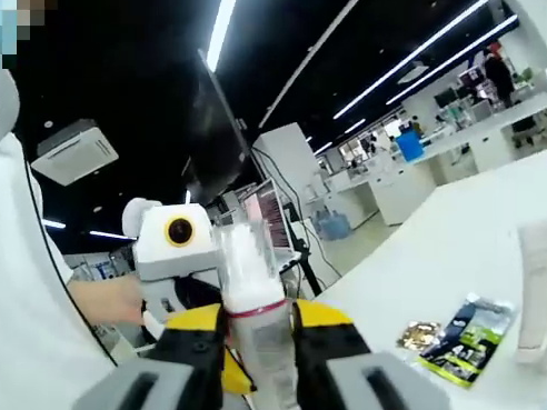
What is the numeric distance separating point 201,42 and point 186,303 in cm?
242.1

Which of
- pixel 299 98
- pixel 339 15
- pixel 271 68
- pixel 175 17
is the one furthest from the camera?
pixel 299 98

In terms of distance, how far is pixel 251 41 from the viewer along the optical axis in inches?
87.39

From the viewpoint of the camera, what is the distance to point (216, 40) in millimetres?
1629

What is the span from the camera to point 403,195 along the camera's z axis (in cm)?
255.2

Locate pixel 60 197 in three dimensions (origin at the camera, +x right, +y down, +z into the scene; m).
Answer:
(-3.624, -0.114, 2.741)

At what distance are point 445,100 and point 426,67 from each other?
1.068 meters

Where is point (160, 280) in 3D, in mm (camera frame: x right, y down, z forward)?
(-95, 65, 175)

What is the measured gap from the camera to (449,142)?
2.151 meters

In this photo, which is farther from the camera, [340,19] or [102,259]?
[102,259]

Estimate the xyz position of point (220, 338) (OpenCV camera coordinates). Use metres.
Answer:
(-0.020, 0.051, 0.077)

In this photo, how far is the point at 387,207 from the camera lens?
284.0 centimetres

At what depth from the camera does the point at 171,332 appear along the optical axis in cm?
7.2

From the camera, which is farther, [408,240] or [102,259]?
[102,259]

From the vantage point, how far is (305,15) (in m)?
1.993

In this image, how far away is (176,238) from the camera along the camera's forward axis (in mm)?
182

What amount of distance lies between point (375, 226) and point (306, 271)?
113.30 inches

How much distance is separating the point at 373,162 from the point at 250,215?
8.615 ft

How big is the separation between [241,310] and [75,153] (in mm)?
2948

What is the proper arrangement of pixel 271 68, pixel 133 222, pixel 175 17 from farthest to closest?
pixel 271 68 > pixel 175 17 > pixel 133 222

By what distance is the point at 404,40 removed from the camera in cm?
291.8

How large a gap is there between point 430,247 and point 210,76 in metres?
0.744

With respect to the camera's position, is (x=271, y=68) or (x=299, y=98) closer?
(x=271, y=68)
